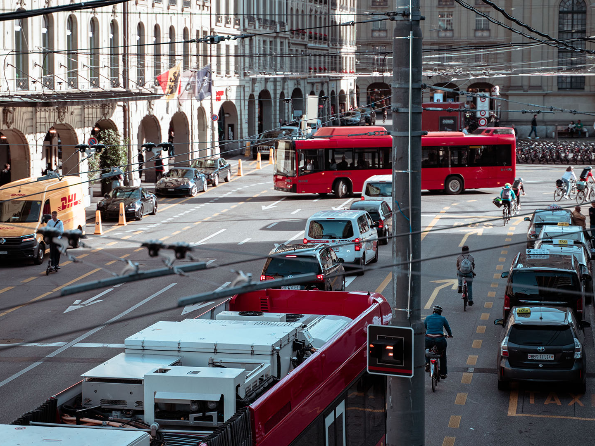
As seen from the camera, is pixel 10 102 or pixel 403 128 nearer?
pixel 403 128

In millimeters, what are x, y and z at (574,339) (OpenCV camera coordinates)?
(4701, 1978, 15146)

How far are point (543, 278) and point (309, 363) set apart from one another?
11.5 m

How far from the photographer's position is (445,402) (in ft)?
48.8

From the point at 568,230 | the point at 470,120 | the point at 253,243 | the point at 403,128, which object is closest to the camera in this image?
the point at 403,128

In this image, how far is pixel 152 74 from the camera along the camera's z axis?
1941 inches

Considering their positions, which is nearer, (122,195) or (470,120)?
(122,195)

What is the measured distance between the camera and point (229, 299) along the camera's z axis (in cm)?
1212

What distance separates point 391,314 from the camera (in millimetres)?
12618

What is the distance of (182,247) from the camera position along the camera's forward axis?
7.10 meters

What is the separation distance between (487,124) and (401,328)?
6255 centimetres

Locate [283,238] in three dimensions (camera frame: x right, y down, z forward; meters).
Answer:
(-0.50, 0.56, 31.33)

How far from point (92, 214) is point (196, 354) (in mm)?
30441

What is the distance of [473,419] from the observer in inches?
554

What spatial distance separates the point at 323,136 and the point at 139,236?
44.9 feet

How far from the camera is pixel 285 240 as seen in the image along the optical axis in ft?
102

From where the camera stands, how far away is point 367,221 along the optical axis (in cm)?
2765

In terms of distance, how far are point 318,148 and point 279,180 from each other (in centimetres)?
270

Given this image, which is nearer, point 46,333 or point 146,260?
point 46,333

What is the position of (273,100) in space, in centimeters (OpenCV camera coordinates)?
(-204, -1049, 7661)

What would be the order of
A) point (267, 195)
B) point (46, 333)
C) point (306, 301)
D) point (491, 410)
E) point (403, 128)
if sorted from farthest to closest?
point (267, 195)
point (46, 333)
point (491, 410)
point (306, 301)
point (403, 128)

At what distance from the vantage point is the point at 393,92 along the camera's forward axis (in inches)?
394

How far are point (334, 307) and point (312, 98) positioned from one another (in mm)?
47936
